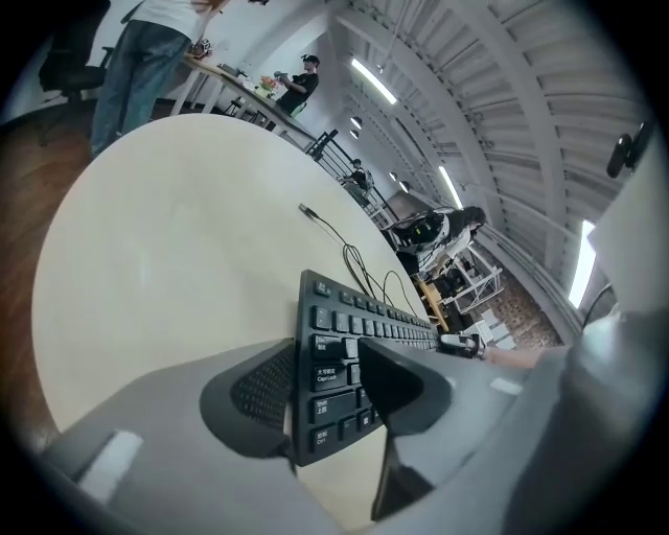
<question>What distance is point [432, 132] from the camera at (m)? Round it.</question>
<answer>2.5</answer>
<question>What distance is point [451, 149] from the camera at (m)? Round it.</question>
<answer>2.4</answer>
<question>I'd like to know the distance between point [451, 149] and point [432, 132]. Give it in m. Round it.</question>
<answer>0.6</answer>
